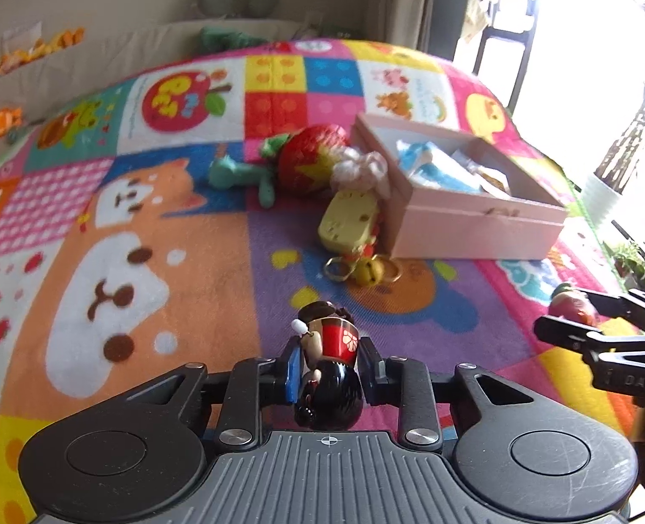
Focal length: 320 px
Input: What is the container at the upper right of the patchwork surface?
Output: A pink open box
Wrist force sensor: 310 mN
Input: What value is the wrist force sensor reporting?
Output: The wrist force sensor is reporting 310 mN.
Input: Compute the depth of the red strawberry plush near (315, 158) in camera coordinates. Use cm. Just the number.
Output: 27.6
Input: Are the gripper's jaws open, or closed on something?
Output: Closed on a small figurine
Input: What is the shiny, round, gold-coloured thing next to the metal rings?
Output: It looks like a small gold bell.
